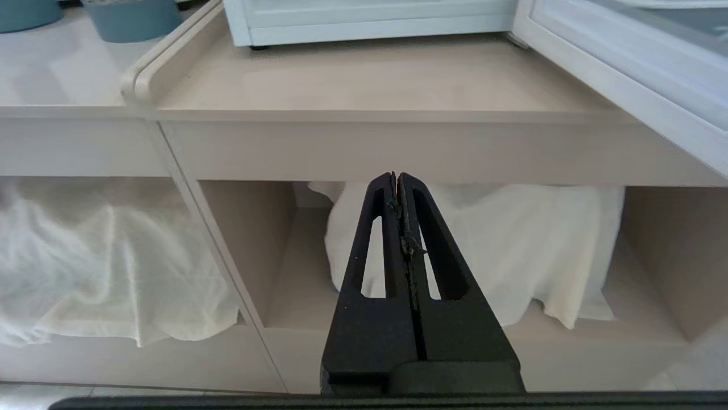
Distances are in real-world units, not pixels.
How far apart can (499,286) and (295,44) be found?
0.528m

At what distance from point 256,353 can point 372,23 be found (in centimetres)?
71.0

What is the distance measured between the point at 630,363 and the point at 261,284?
776 millimetres

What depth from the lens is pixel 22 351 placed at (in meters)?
0.877

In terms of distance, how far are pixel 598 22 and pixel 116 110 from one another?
48.2 centimetres

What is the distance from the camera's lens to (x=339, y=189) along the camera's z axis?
642 millimetres

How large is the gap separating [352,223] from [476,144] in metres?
0.285

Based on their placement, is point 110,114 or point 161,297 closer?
point 110,114

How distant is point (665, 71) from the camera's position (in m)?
0.271

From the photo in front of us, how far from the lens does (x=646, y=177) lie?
408 millimetres

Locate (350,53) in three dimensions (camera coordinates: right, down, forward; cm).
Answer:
(-1.7, -18.7, 45.8)

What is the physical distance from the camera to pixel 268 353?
815 millimetres

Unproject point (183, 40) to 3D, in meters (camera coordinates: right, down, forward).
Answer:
(-0.218, -0.197, 0.443)

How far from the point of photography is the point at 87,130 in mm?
411

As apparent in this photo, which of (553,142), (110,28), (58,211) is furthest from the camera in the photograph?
(58,211)

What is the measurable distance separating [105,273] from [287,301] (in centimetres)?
36.4

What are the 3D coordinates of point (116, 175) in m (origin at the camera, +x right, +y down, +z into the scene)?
(-0.313, -0.036, 0.464)

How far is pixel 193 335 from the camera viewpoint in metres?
0.743

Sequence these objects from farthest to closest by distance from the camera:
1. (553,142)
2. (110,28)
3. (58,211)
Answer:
(58,211), (110,28), (553,142)

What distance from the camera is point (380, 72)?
0.421 meters

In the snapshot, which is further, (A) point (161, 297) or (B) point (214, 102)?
(A) point (161, 297)

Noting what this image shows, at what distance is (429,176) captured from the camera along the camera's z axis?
428 millimetres

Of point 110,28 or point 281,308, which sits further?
point 281,308
